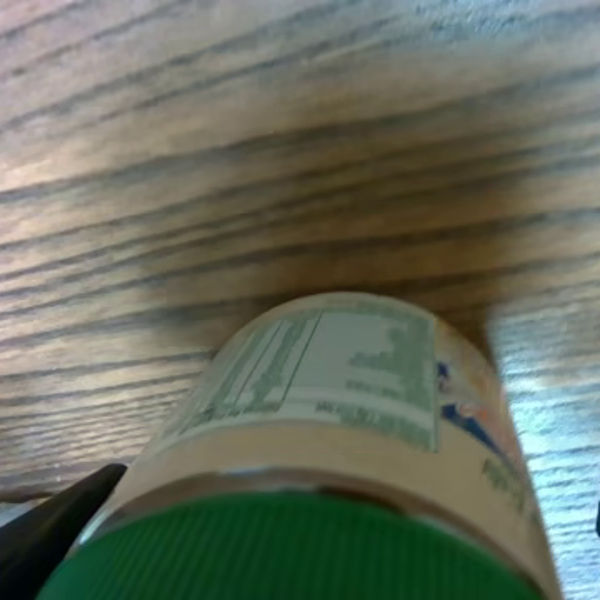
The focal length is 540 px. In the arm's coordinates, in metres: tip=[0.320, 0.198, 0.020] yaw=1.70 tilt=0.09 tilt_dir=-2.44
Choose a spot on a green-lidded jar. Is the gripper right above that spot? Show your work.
Green-lidded jar: pixel (325, 482)
Going straight down, the gripper lands at: (381, 411)
Gap right in the image ≈ -0.004 m
Gap up in the image ≈ 0.026 m, after correcting for the viewing angle (in raw pixels, the point is below the landing spot)
Image right, in the arm's axes = (cos(yaw), sin(yaw)) = (cos(1.70), sin(1.70)) = (-0.129, 0.992)
Image up, in the arm's axes = (-sin(yaw), cos(yaw)) = (-0.992, -0.129)
Move = gap right · image right + gap up · image up = -0.004 · (-0.129, 0.992) + 0.026 · (-0.992, -0.129) = (-0.025, -0.007) m
Target = tip + move = (0.320, 0.198) + (-0.025, -0.007) = (0.295, 0.191) m
Distance to move = √((-0.025)² + (-0.007)²) = 0.026 m
Lined up (within 0.02 m)? 0.026 ≥ 0.02, so no
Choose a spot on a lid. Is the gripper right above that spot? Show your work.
Lid: pixel (289, 544)
Going straight down, the gripper lands at: (381, 411)
Gap right in the image ≈ -0.006 m
Gap up in the image ≈ 0.024 m, after correcting for the viewing angle (in raw pixels, the point is below the landing spot)
Image right, in the arm's axes = (cos(yaw), sin(yaw)) = (cos(1.70), sin(1.70)) = (-0.129, 0.992)
Image up, in the arm's axes = (-sin(yaw), cos(yaw)) = (-0.992, -0.129)
Move = gap right · image right + gap up · image up = -0.006 · (-0.129, 0.992) + 0.024 · (-0.992, -0.129) = (-0.023, -0.009) m
Target = tip + move = (0.320, 0.198) + (-0.023, -0.009) = (0.297, 0.189) m
Distance to move = √((-0.023)² + (-0.009)²) = 0.025 m
Lined up (within 0.02 m)? 0.025 ≥ 0.02, so no
